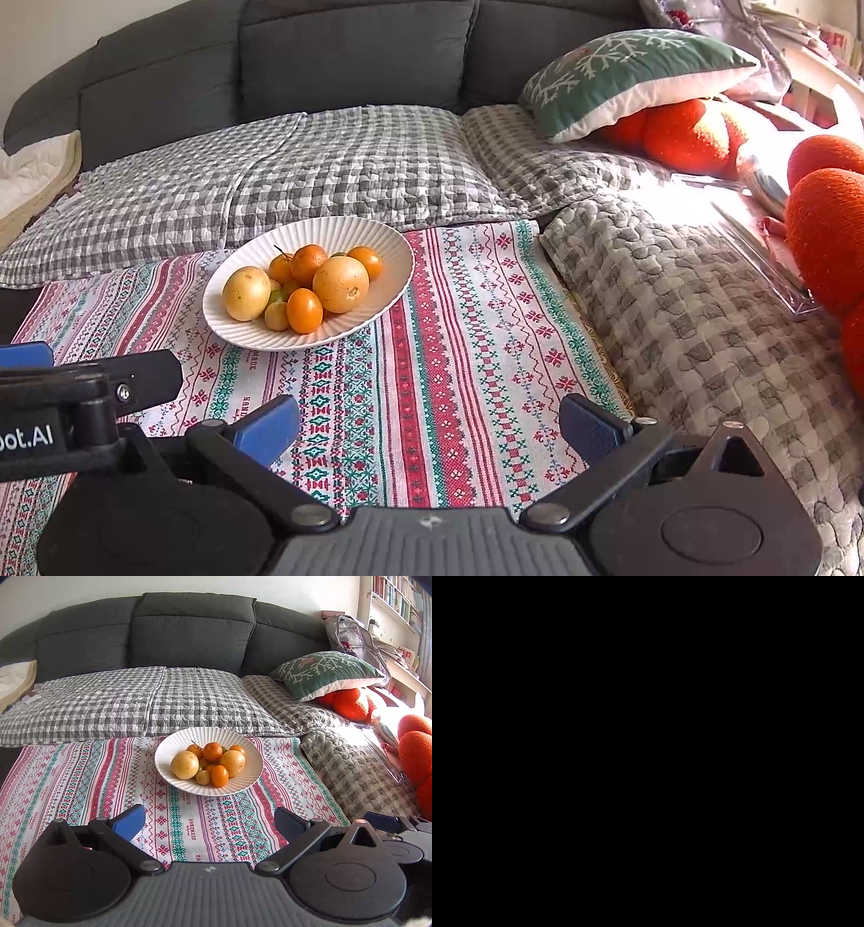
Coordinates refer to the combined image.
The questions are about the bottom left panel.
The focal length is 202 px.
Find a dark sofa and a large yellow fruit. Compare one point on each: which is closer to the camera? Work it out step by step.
Dark sofa: at (189, 629), depth ≈ 77.7 cm
Large yellow fruit: at (185, 763), depth ≈ 33.1 cm
Comparison: 33.1 < 77.7
Answer: large yellow fruit
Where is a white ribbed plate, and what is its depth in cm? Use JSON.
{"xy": [168, 749], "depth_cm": 40.5}
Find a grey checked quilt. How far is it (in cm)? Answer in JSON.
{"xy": [134, 700], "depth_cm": 50.0}
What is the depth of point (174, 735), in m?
0.435
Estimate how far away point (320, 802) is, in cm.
35.7
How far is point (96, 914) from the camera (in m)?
0.035
